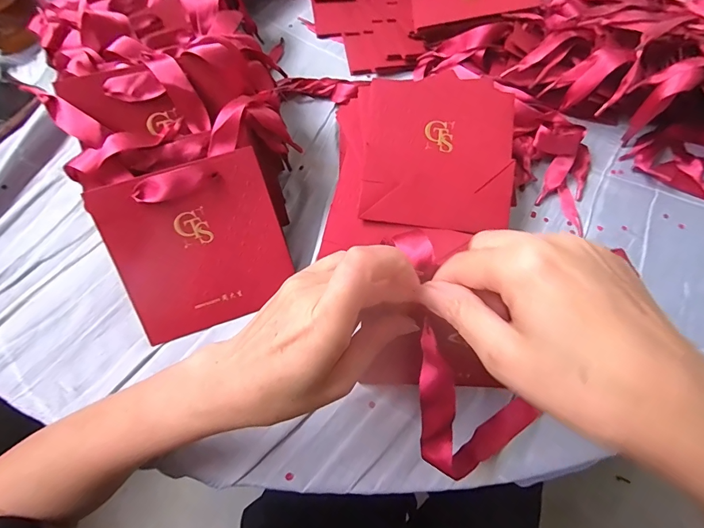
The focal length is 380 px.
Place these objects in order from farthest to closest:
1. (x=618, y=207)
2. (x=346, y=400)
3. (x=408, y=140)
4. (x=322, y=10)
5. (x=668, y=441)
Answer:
(x=322, y=10), (x=618, y=207), (x=408, y=140), (x=346, y=400), (x=668, y=441)

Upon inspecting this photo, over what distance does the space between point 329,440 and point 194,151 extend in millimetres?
263

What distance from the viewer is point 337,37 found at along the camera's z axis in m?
0.519

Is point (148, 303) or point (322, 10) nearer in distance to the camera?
point (148, 303)

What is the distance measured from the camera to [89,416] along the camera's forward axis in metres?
0.243

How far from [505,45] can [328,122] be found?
21.8 centimetres

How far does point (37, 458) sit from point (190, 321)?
133mm

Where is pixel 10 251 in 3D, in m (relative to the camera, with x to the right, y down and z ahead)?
(-0.341, -0.013, 0.377)

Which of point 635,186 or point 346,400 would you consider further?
point 635,186

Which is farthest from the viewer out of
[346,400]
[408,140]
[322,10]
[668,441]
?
[322,10]

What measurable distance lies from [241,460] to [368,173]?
260 millimetres

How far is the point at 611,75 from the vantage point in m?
0.383

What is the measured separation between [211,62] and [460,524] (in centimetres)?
61.5

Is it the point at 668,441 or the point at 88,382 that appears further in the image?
the point at 88,382

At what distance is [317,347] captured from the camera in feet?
0.569

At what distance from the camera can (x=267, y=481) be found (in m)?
0.285

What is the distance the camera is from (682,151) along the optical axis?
1.386 ft

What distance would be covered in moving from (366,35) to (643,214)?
0.393 metres

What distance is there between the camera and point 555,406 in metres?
0.138

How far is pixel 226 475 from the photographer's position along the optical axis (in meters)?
0.290

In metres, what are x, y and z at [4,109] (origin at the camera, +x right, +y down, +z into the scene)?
(-0.430, -0.191, 0.467)

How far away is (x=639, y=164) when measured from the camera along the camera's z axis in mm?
400

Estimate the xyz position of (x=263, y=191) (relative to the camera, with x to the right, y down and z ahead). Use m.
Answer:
(-0.076, -0.062, 0.327)
